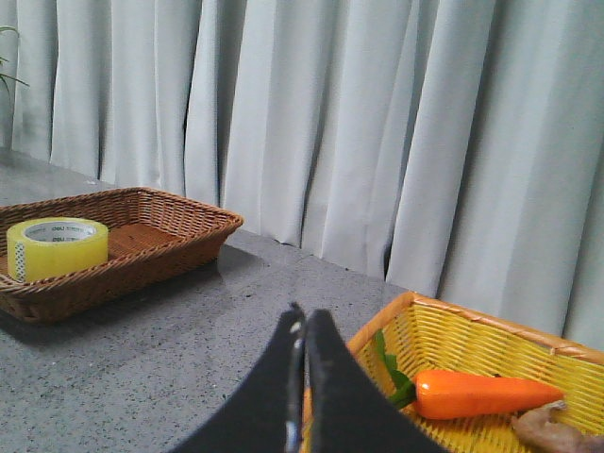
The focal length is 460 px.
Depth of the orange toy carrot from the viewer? about 16.0 in
